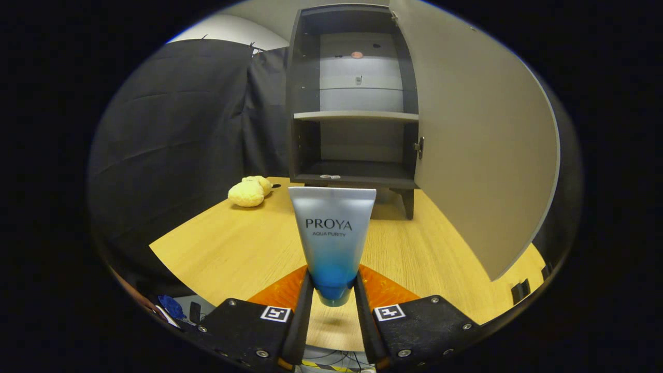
Question: Distance between the yellow soft toy located at (249, 192) and the tube located at (333, 233) please
(Unit: inches) Return JSON.
Answer: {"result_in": 21.7}

Question: distance camera the wooden table located at (232, 249)
(Unit: inches) Return JSON.
Answer: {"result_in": 13.7}

Question: From where this photo was taken, how far away is the cabinet located at (355, 98)? (Unit: inches) Return JSON.
Answer: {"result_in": 22.7}

Question: How much more depth does the yellow soft toy located at (249, 192) have than the tube located at (333, 233)? (Unit: inches) Return JSON.
Answer: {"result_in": 17.9}

Question: depth from camera for pixel (240, 304)
(Unit: inches) Return JSON.
Answer: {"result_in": 2.4}

